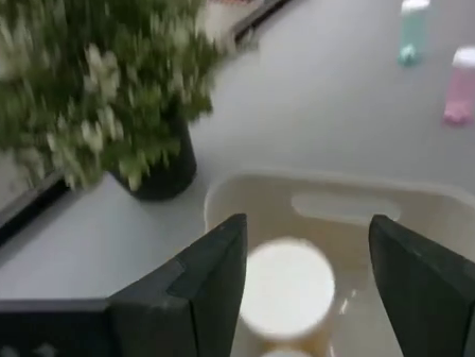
Q1. Would you say the teal bottle @ [414, 28] is less than 200mm from the gripper's fingertips?
A1. Nope.

Q2. Would you say the white bottle cap @ [285, 287] is less than 100mm from the gripper's fingertips?
A2. Yep.

